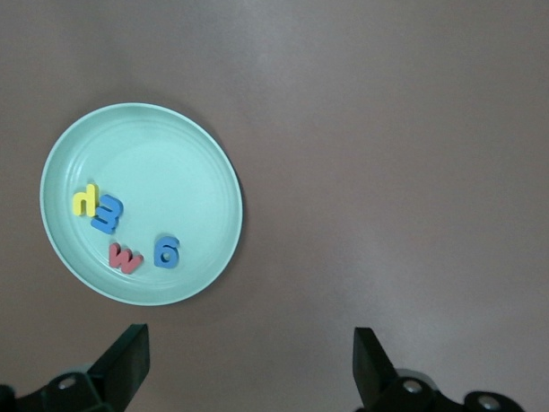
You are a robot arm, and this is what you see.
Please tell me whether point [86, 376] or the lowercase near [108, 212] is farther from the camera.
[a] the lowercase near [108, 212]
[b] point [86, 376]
[a] the lowercase near [108, 212]
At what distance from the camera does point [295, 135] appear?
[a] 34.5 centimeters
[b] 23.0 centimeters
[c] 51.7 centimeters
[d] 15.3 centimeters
[a] 34.5 centimeters
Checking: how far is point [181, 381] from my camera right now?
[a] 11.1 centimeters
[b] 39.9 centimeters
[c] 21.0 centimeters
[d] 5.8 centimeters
[b] 39.9 centimeters
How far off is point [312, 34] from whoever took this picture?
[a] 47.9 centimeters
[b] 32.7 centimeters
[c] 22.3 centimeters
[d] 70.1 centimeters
[b] 32.7 centimeters
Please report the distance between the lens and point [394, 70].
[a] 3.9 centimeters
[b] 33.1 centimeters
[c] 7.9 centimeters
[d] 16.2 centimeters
[b] 33.1 centimeters
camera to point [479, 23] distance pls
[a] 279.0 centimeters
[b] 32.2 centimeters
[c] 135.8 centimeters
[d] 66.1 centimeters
[b] 32.2 centimeters
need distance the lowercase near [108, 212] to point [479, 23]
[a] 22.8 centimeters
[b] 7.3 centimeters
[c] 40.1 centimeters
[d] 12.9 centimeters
[c] 40.1 centimeters
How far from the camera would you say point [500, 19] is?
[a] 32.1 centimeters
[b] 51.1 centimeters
[a] 32.1 centimeters
